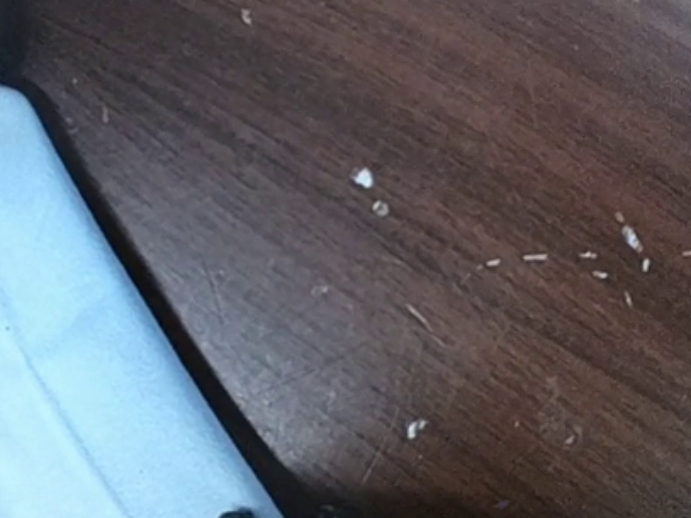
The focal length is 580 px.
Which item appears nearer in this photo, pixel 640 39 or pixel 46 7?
pixel 640 39

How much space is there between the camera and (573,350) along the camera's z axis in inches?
3.68

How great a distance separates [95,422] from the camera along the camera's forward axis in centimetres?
10.4

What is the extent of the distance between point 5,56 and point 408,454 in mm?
126

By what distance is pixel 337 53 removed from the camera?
0.10 metres

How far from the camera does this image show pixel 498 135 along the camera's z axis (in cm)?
9.8

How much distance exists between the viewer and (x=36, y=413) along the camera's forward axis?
0.11m

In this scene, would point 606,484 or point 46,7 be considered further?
point 46,7

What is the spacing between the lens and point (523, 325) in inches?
3.74

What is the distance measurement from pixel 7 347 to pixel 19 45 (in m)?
0.07

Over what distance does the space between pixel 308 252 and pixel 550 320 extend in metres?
0.04

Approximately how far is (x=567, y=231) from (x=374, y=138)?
3.8cm

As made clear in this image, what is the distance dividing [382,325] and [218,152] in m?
0.04

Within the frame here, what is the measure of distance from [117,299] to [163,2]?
0.06 metres

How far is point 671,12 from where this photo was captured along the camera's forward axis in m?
0.09

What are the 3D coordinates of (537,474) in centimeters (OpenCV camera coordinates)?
(3.4, 3.8, 9.3)

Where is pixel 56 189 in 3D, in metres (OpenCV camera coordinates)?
(-0.060, -0.014, 0.110)

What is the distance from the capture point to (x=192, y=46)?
0.11 metres

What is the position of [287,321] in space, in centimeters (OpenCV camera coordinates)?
(-1.0, 1.1, 10.1)

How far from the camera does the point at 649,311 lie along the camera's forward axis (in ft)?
0.30
